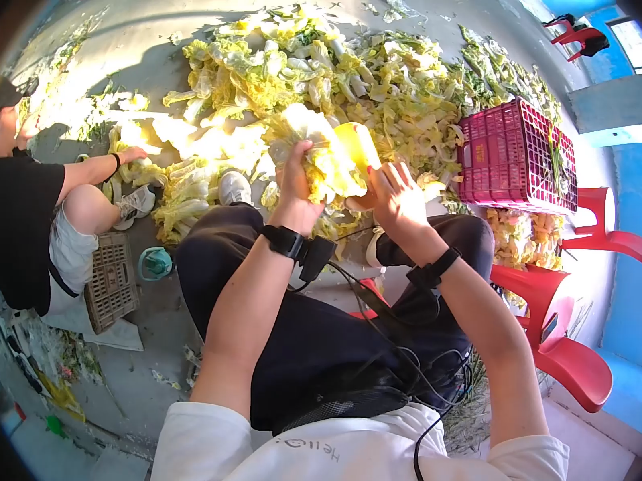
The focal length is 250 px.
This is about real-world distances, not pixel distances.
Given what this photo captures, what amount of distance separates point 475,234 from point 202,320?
51.2cm

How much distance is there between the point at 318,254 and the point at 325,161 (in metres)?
0.134

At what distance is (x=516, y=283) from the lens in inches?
31.51

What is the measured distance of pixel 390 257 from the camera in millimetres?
812

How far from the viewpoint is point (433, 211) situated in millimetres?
990

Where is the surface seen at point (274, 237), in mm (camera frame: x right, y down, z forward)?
(-64, -5, 337)

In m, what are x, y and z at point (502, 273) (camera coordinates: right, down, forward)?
(0.816, 0.144, 0.880)

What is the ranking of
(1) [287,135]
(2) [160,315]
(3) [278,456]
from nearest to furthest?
(3) [278,456] → (1) [287,135] → (2) [160,315]

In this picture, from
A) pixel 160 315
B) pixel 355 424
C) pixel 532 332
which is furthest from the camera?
pixel 160 315

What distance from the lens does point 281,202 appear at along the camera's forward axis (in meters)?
0.354

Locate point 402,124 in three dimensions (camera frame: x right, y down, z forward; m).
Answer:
(0.334, -0.485, 0.903)

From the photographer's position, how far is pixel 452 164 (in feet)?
3.027

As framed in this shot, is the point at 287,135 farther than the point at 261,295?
Yes

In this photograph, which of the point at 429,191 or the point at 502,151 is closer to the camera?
the point at 502,151

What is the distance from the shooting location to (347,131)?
0.461 meters

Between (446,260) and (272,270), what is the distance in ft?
0.833

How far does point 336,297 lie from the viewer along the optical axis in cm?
95.4

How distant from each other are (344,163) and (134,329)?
3.991ft

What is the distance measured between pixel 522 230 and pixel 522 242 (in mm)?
71

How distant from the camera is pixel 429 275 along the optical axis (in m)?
0.357

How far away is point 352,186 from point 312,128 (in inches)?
5.37

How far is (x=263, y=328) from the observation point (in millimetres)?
327

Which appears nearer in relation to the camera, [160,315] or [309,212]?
[309,212]
